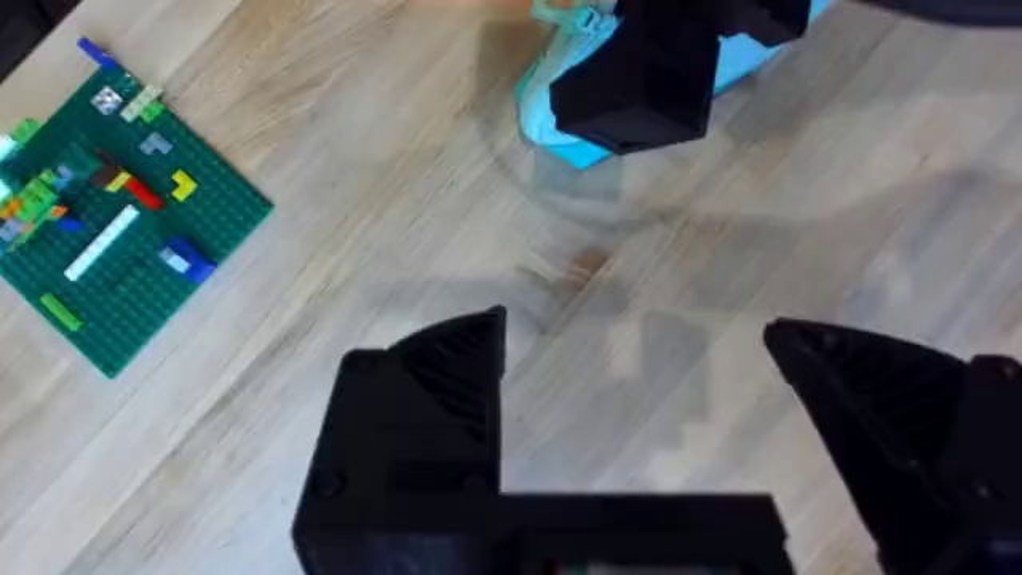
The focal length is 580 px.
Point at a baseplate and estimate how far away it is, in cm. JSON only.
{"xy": [130, 293], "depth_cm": 39.7}
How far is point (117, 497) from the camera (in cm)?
38.6
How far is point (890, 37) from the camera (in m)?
0.417
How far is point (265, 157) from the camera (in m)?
0.409
